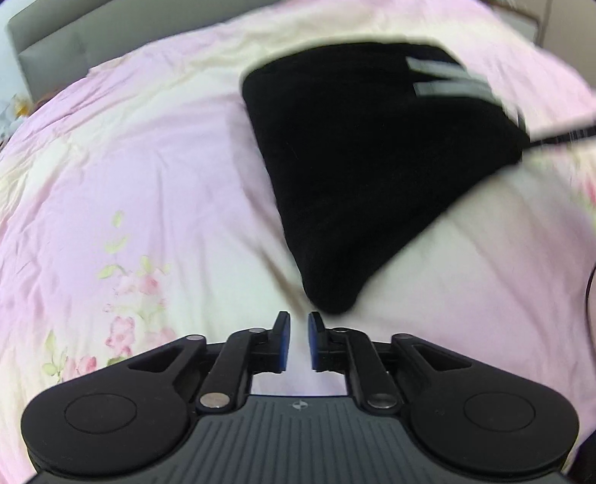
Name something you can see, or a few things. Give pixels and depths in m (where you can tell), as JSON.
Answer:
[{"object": "black cable", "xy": [587, 294]}, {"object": "pink bed cover", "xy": [145, 167], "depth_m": 0.311}, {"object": "black pants", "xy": [374, 159], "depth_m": 0.241}]

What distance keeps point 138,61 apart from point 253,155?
581 millimetres

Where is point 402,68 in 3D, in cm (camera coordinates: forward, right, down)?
(26.9, 12.1, -20.4)

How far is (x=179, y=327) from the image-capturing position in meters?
0.195

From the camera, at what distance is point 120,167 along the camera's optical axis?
32.0 cm

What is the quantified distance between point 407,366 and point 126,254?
26.2cm

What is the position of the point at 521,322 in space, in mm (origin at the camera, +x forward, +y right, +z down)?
(164, 176, 62)

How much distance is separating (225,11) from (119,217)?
0.905m

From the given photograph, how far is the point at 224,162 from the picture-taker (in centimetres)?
28.9

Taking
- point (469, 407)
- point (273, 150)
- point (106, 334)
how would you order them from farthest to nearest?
point (273, 150) → point (106, 334) → point (469, 407)

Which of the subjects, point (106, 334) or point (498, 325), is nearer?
point (498, 325)

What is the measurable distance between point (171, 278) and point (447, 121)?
0.309 metres

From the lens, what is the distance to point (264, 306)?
0.197 m

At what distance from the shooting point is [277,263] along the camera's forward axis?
0.215 metres

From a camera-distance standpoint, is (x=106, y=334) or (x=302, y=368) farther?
(x=106, y=334)

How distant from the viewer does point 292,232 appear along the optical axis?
0.214m

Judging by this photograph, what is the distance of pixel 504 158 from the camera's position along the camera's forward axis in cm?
25.2

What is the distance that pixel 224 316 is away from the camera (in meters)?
0.197
